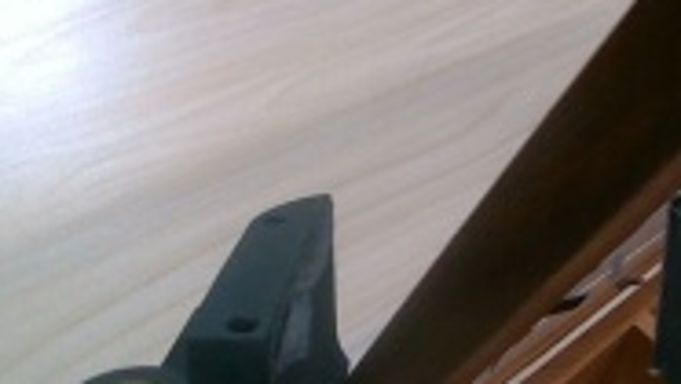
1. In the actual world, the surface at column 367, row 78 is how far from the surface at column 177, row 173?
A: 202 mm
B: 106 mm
B
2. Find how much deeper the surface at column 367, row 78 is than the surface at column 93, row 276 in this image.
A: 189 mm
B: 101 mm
B
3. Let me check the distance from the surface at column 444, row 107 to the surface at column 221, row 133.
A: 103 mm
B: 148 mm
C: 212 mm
A
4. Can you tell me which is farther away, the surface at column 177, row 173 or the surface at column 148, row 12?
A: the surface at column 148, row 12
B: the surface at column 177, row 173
A
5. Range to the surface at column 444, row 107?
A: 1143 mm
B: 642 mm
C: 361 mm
C
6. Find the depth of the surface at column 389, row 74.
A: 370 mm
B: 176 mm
A
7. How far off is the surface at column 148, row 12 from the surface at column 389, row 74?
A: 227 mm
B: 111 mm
B
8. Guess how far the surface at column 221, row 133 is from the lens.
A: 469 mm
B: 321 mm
B
